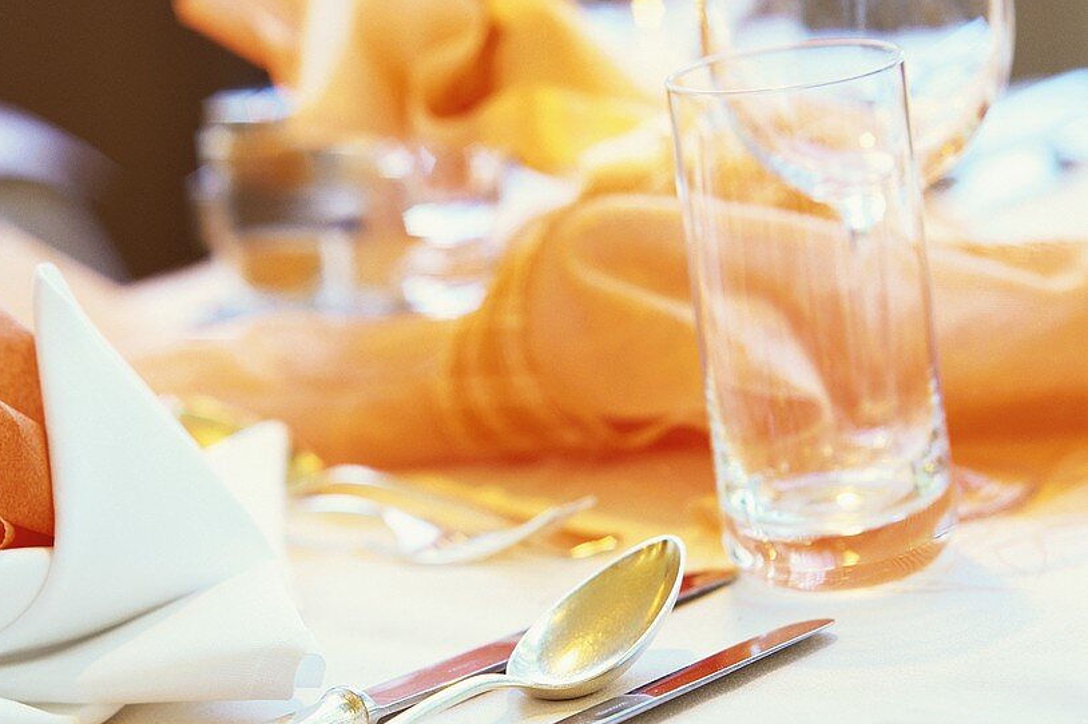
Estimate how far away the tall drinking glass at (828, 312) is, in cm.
121.2
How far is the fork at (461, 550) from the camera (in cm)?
128.3
